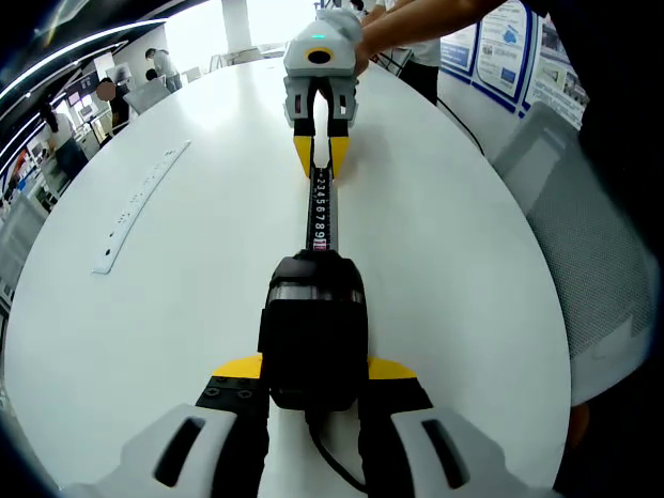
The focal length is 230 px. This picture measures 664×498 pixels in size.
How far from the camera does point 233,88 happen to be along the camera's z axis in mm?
607

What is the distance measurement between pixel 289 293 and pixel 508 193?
37.8 centimetres

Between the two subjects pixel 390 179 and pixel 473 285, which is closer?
pixel 473 285

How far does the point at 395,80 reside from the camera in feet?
2.247

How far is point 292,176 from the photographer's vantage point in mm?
264

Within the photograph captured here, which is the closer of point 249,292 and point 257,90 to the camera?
point 249,292

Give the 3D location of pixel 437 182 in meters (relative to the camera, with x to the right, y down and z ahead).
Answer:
(0.143, -0.090, 0.272)

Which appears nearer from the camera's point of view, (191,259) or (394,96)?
(191,259)

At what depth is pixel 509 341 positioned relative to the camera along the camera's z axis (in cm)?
15.0

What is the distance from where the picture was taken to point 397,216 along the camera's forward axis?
230 mm

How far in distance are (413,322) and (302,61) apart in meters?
0.279

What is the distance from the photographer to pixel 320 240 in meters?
0.197

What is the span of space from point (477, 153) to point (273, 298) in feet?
1.490

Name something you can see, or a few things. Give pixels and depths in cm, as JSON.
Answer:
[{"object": "case", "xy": [317, 321], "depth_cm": 8.0}]

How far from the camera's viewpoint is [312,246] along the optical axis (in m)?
0.192

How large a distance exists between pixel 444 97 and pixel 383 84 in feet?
7.205

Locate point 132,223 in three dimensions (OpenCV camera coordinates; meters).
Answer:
(-0.273, -0.037, 0.219)

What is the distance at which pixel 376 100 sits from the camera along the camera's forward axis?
1.541 ft
